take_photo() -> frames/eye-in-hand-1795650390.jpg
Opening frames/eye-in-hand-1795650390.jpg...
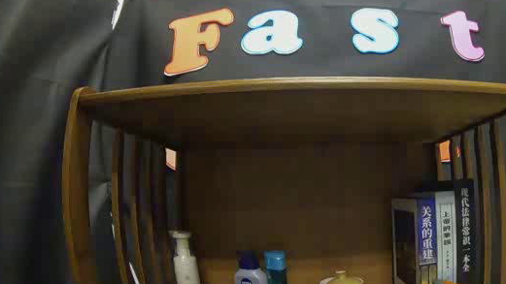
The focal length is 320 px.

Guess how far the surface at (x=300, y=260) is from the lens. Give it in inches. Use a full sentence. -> The surface at (x=300, y=260) appears at a camera distance of 24.0 in.
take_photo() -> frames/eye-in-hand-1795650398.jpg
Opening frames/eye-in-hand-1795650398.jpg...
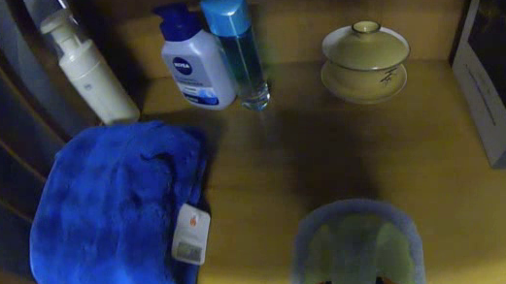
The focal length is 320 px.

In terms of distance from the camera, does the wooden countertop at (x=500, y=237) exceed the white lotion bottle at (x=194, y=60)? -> no
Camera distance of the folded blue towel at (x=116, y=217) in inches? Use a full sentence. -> The distance between the lens and the folded blue towel at (x=116, y=217) is 8.6 in.
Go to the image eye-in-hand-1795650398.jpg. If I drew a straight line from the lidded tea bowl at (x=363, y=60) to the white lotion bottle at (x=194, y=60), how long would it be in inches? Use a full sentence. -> Measured point to point, the lidded tea bowl at (x=363, y=60) and the white lotion bottle at (x=194, y=60) are 6.2 in apart.
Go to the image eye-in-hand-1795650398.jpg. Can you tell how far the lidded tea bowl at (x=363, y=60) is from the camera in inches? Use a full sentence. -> The depth of the lidded tea bowl at (x=363, y=60) is 10.4 in.
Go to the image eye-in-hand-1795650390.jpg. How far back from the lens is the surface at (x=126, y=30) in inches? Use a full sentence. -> The surface at (x=126, y=30) lies at roughly 50.9 in from the camera.
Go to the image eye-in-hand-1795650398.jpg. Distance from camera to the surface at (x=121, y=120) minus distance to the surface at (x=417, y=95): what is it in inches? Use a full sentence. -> The front-to-back separation from the surface at (x=417, y=95) back to the surface at (x=121, y=120) is 2.2 in.
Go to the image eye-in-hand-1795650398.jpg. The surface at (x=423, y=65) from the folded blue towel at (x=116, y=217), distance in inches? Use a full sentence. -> distance from the surface at (x=423, y=65) to the folded blue towel at (x=116, y=217) is roughly 14.6 in
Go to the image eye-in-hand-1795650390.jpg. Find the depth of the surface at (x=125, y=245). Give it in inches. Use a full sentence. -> The camera is separated from the surface at (x=125, y=245) by 16.4 in.
